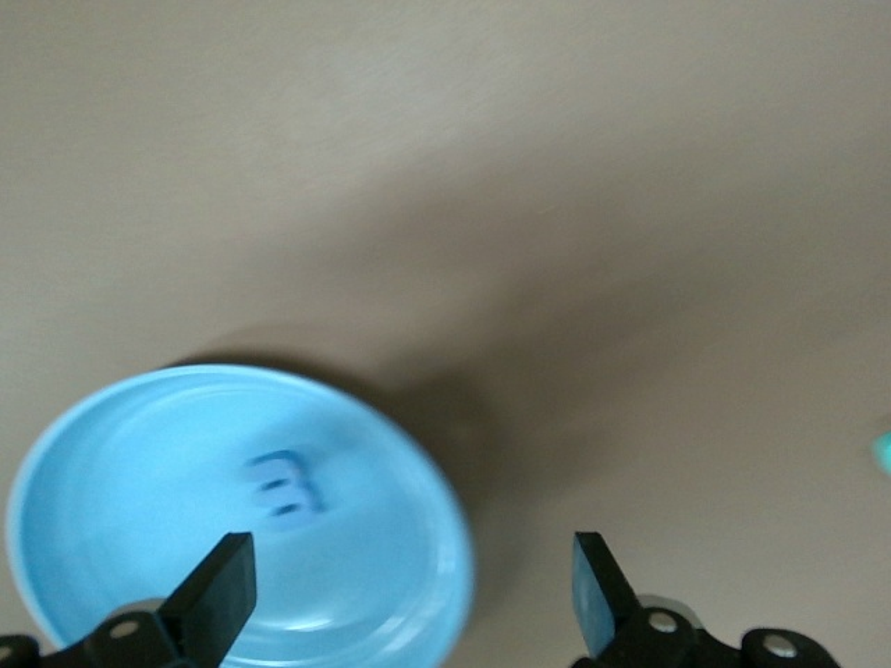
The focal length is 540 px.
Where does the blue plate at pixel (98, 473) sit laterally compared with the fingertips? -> 148 mm to the left
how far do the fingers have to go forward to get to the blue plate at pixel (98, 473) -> 75 mm
